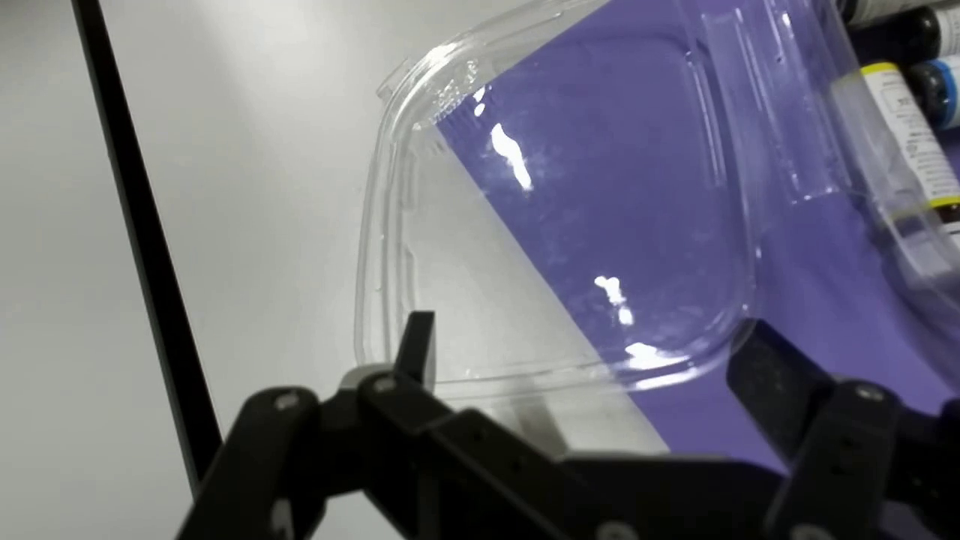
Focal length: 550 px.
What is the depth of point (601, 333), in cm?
20.3
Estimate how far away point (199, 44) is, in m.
0.33
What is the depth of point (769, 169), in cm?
20.8
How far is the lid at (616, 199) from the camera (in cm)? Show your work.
Actual size ≈ 17.8 cm
Edge pixels: (367, 199), (802, 199)
Size in pixels = 802 - 367 = 435 px
Distance = focal length · actual size / size in pixels = 550 · 17.8 / 435 = 22.5 cm
